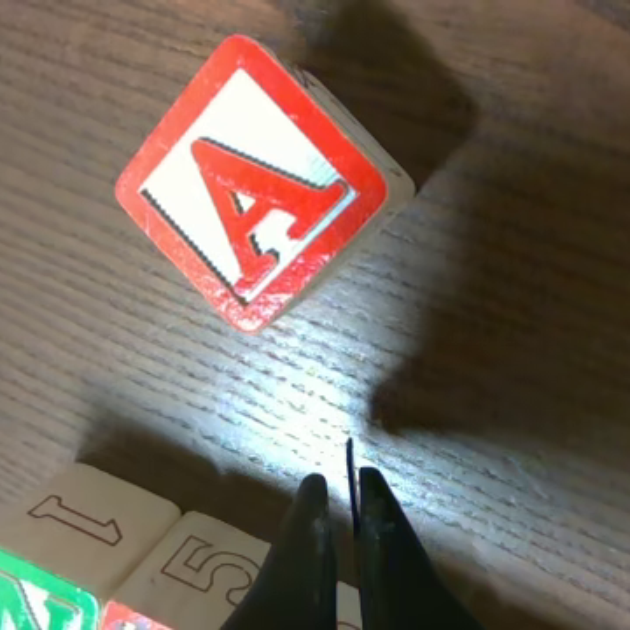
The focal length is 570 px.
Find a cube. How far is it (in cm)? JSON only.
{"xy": [259, 182], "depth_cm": 7.6}
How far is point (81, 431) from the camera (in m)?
0.130
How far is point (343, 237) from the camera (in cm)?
7.4
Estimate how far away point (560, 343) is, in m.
0.099
